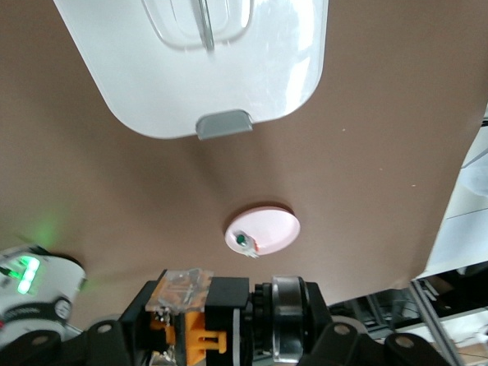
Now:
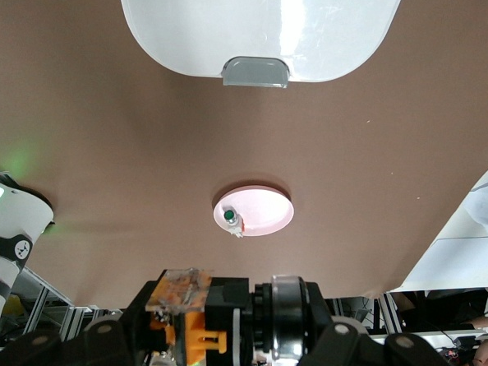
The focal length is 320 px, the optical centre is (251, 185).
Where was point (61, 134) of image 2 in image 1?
[77, 201]
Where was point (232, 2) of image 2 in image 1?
[188, 79]
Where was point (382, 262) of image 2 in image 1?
[399, 252]
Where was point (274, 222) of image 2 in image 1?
[284, 237]
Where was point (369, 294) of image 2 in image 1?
[397, 284]
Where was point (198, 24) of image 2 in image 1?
[166, 100]
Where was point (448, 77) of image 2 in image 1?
[404, 77]
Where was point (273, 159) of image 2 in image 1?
[267, 181]
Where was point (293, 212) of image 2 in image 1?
[299, 224]
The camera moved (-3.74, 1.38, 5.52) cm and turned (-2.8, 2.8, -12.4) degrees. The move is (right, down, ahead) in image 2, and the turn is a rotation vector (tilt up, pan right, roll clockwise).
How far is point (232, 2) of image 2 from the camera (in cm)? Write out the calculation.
Match in image 1: (188, 79)
Lens distortion: small
Corrected for the turn = (188, 79) rotated by (2.8, -2.8, 12.4) degrees = (197, 47)
Shift in y = 47 - 2 = 45 px
Pixels from centre = 47 - 185 = -138 px
Depth = (focal length * move down - pixels from centre * move ahead) / shift = (320 * 1.38 - (-138) * 5.52) / 45 = (441.6 - (-761.76)) / 45 = 1203.36 / 45 = 26.7 cm
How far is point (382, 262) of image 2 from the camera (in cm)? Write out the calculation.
Match in image 1: (399, 252)
Lens distortion: small
Corrected for the turn = (399, 252) rotated by (2.8, -2.8, 12.4) degrees = (364, 262)
Shift in x = 364 - 382 = -18 px
Pixels from centre = 364 - 251 = 113 px
Depth = (focal length * move right - pixels from centre * move ahead) / shift = (320 * (-3.74) - 113 * 5.52) / (-18) = (-1196.8 - 623.76) / (-18) = -1820.56 / (-18) = 101.1 cm
